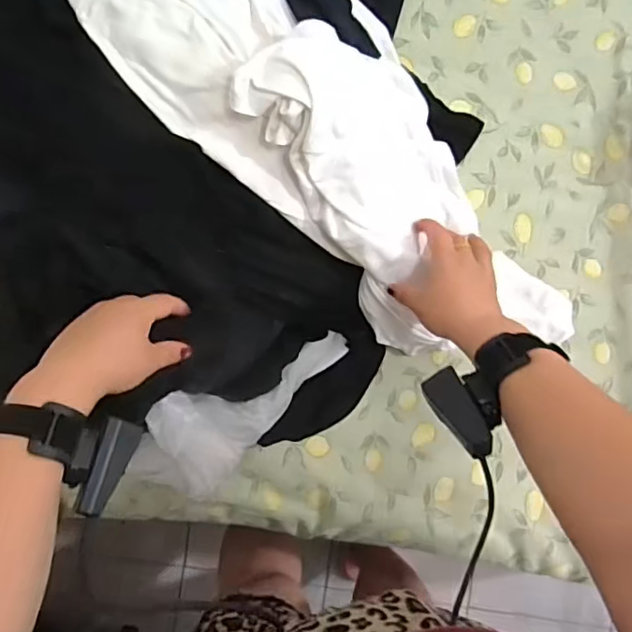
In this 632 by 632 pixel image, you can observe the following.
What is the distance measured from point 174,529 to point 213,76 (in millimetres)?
1178

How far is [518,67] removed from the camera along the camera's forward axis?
25.19 inches

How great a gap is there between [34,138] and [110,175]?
0.232 ft

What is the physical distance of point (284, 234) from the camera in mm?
548

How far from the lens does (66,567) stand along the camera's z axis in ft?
4.251

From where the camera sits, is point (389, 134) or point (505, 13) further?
point (505, 13)

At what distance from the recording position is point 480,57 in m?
0.640

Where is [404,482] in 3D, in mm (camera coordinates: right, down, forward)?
(98, 186, 634)

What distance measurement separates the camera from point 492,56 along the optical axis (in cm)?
64.0

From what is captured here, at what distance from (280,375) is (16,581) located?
0.320 m

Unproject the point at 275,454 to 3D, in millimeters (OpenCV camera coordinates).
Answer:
(-45, 155, 630)

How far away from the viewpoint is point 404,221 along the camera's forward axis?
557mm

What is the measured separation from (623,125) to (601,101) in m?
0.039

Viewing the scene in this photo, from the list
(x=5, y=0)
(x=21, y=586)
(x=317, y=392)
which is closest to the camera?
(x=21, y=586)

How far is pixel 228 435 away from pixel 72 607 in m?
1.014

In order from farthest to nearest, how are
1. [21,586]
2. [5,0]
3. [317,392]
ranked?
[317,392] → [5,0] → [21,586]

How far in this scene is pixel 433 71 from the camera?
25.23 inches

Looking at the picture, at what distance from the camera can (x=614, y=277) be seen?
644mm

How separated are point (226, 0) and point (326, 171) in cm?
18.0

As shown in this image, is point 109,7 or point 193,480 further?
point 193,480

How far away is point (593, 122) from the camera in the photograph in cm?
64.2

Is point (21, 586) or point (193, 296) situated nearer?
point (21, 586)

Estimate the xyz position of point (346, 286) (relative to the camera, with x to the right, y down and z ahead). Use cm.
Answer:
(3.3, -3.2, 59.6)
